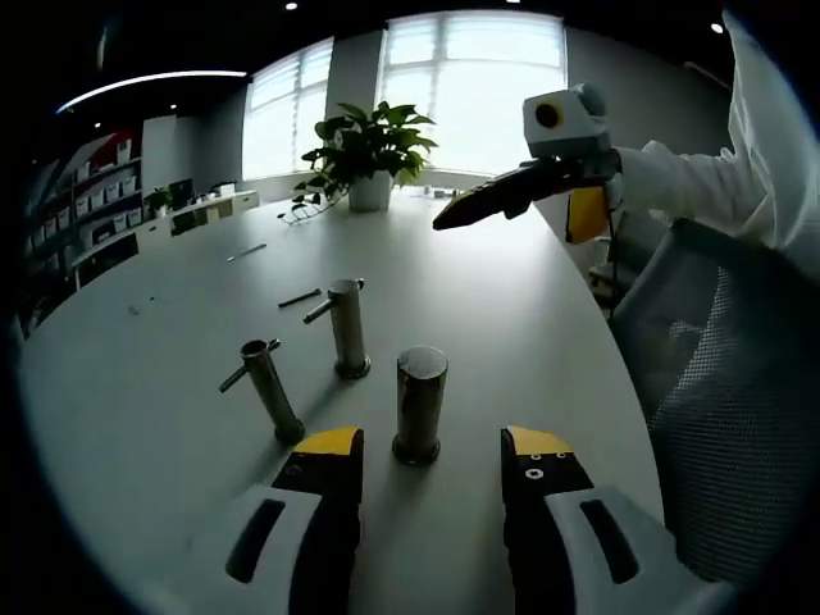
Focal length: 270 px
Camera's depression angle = 29°
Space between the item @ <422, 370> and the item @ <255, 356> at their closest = 5 centimeters
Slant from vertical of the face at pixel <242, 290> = 90°
